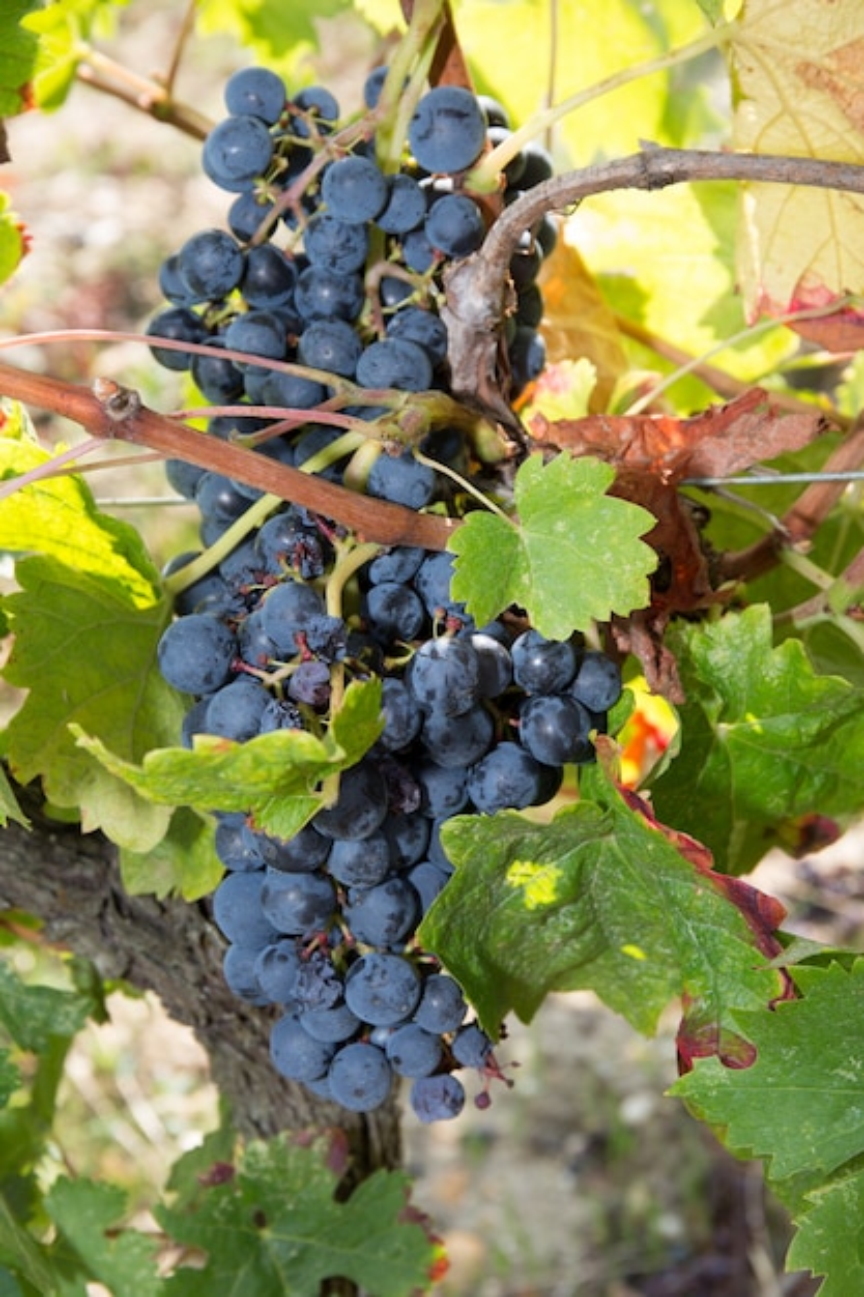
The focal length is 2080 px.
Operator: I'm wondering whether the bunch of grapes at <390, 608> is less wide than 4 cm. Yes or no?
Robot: No.
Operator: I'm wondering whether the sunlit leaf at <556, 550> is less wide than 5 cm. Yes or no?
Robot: Yes.
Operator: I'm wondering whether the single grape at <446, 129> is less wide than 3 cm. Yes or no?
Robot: Yes.
